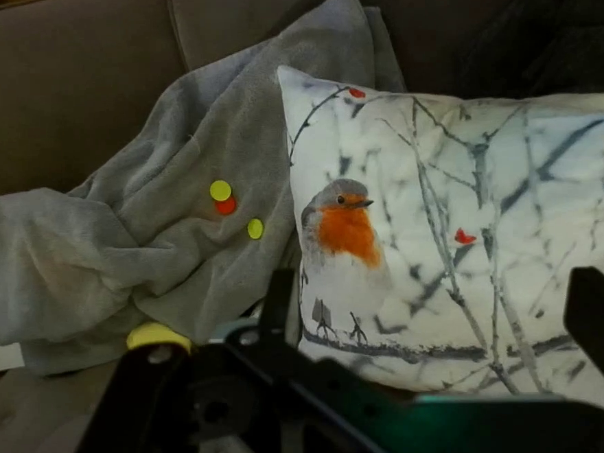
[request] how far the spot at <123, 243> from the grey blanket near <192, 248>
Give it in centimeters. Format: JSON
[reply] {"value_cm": 10.0}
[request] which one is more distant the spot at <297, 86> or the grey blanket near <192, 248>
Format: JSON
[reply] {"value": "grey blanket near <192, 248>"}
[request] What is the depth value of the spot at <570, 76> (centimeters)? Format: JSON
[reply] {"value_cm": 63.7}
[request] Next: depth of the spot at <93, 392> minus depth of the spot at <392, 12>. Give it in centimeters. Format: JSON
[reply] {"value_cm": 18.9}
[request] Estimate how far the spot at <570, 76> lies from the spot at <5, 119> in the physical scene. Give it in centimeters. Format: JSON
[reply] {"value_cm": 85.4}
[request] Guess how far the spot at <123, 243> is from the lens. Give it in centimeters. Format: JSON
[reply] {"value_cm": 77.6}
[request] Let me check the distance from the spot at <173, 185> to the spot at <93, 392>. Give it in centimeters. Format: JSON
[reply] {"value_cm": 39.2}
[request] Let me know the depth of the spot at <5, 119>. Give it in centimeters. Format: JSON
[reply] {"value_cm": 85.1}
